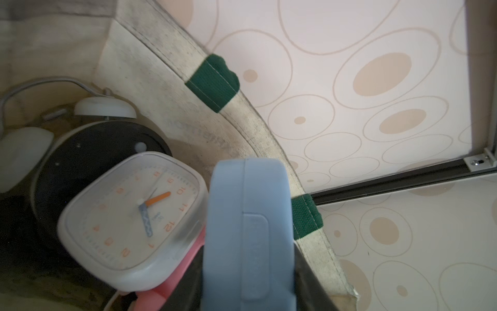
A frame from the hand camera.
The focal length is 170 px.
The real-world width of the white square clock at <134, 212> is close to 9.4 centimeters.
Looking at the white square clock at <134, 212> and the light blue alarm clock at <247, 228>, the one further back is the white square clock.
